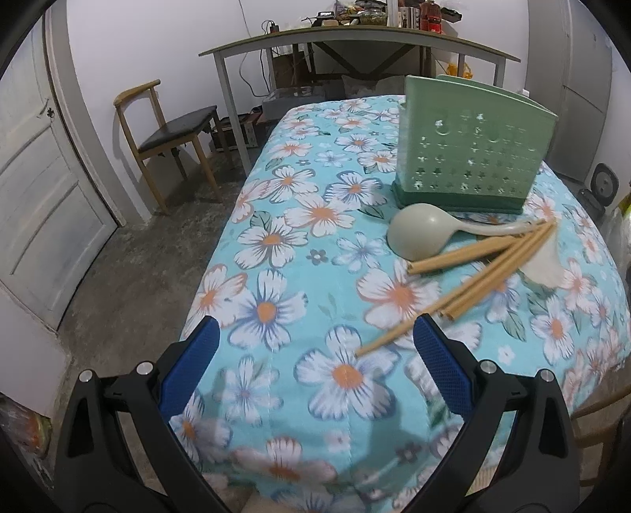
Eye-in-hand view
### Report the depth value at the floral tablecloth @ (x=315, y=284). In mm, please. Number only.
192

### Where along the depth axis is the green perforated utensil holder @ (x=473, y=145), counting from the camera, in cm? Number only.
18.4

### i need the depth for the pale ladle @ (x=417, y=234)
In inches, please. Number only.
7.8

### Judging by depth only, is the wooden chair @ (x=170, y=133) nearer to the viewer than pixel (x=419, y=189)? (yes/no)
No.

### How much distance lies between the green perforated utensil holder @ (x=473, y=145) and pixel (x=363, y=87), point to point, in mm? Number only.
1214

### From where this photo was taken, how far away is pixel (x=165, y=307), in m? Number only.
0.755

